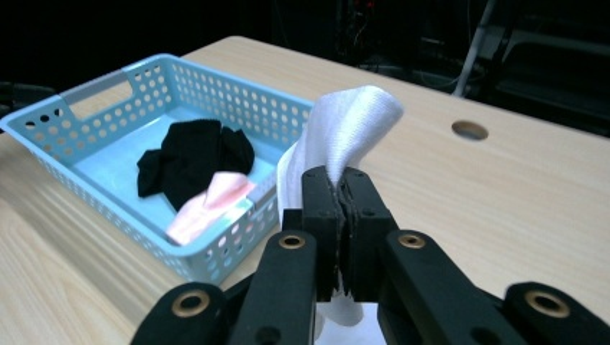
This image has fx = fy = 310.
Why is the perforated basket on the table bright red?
It isn't red; it's light blue.
Check whether the distance from the camera to the light blue perforated basket seen at (87,92) is below 90 centimetres. Yes or no?
Yes
What is the distance between the camera and pixel (79,253)? No need to be exact. Reply in plain English.
It's about 30 centimetres away.
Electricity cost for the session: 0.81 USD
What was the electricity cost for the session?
0.81 USD
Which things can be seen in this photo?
A black gripper, a white cloth, a light blue basket, a black cloth, a pink cloth and a wooden table are in view.
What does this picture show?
A black robotic gripper holds a white cloth above a wooden table, beside a light blue basket with black and pink fabric in it.
The black cloth seen at (192,158) and the white cloth seen at (344,131): which one is nearer to the camera? Reply in plain English.
The white cloth is closer.
Need depth of the pink cloth seen at (207,206) from the camera. No need to be exact. Reply in plain English.
Looks like 31 centimetres.
